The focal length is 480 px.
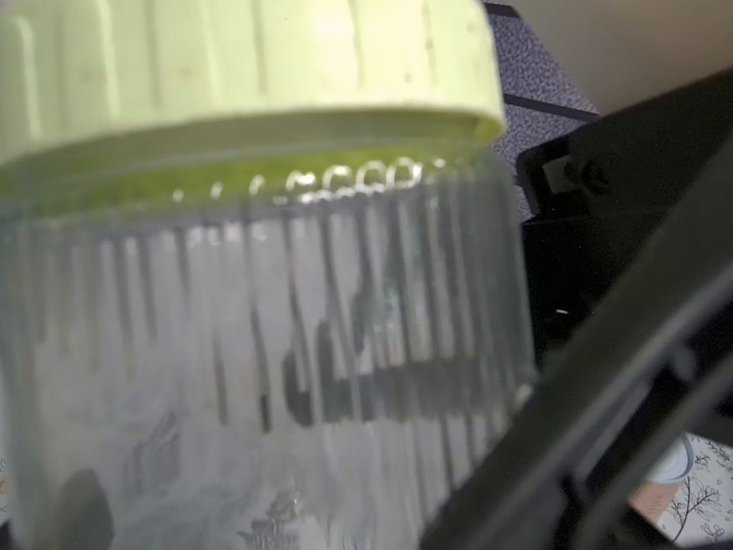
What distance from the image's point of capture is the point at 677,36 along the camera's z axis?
0.098 m

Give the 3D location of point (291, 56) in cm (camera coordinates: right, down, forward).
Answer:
(-0.8, -2.1, 4.8)

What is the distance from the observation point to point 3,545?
73mm

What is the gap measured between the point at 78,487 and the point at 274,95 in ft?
0.154

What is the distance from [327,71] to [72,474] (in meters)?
0.051

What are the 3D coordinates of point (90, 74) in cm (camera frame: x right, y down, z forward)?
(-2.9, -2.0, 4.6)

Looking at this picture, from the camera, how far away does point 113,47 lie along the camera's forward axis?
45mm

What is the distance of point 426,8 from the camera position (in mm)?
56

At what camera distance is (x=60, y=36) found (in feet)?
0.151

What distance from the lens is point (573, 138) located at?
119 mm

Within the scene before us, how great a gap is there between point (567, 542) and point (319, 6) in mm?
56

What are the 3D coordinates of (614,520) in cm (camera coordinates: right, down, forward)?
(2.4, 2.2, 5.3)

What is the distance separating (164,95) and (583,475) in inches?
2.17

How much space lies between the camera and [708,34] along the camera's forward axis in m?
0.095

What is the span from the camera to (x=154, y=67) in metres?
0.046

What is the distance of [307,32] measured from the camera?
48 millimetres
